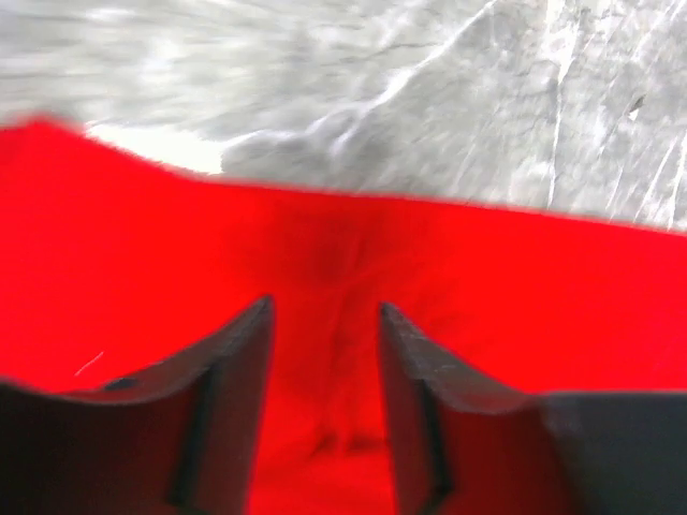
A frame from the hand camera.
Along the viewing direction, how far away is the surface at (447, 211) in mm? Leave out the unit.
244
What distance is the surface at (235, 65) from the camera at in mm? Leave out the unit.
206
camera distance: the surface at (596, 205) less than the surface at (324, 207)?
no
